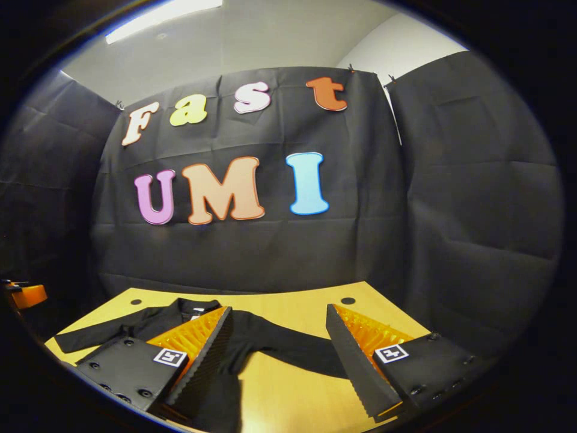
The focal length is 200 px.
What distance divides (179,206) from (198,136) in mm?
410

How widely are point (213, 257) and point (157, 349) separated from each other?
84.9cm

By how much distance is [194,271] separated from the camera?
0.838 m

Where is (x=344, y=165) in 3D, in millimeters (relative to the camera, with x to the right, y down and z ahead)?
(253, -264, 839)

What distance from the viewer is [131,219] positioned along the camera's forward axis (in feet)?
2.733

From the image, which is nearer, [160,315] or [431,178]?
[160,315]

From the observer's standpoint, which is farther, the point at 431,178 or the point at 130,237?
the point at 130,237

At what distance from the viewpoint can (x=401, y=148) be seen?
85.4 centimetres

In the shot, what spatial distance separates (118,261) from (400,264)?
1566 millimetres

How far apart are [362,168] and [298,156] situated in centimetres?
29.4

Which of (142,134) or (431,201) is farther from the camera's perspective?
(142,134)

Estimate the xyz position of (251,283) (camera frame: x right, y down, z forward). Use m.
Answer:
(-0.165, 0.343, 0.841)

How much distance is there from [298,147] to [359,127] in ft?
1.086

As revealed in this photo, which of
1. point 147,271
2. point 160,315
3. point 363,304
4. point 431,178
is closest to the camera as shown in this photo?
point 160,315

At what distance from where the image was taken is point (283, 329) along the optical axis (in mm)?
473

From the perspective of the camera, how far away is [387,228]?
32.96 inches

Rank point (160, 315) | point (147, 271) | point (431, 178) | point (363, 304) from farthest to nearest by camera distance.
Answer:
point (147, 271) → point (431, 178) → point (363, 304) → point (160, 315)

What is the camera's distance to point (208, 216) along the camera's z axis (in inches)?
33.12

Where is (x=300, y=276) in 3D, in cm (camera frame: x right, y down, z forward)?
(5.8, 30.0, 83.8)

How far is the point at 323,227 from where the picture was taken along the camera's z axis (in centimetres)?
84.0

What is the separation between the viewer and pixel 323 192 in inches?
33.18

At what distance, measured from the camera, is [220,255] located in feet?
2.764

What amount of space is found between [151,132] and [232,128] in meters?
0.524
